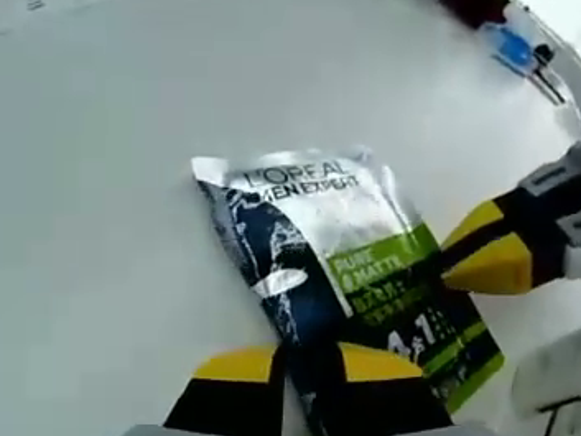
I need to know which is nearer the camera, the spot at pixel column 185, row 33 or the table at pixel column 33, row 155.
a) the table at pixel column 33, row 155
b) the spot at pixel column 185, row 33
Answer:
a
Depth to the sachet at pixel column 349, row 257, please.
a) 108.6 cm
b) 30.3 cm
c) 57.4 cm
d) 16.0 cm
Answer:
d
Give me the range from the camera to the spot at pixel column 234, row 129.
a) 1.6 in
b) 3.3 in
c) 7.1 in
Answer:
c
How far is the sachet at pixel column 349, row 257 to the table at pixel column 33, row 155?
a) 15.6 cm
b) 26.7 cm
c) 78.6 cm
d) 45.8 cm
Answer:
a
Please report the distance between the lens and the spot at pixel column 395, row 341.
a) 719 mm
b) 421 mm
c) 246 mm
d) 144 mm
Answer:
d
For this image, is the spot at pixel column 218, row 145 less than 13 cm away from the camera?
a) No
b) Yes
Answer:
a
